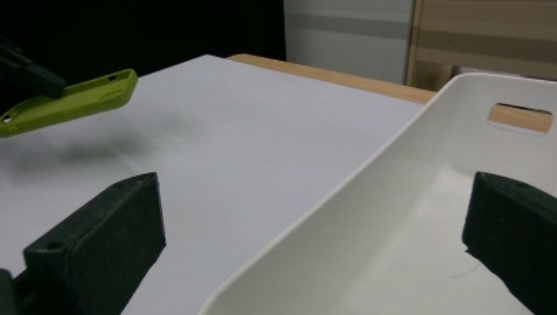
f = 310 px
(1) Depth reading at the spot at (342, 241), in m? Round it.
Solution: 0.17m
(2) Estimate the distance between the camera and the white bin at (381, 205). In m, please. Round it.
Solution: 0.20m
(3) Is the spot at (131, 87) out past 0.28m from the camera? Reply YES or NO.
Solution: YES
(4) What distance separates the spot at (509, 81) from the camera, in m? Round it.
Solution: 0.23m
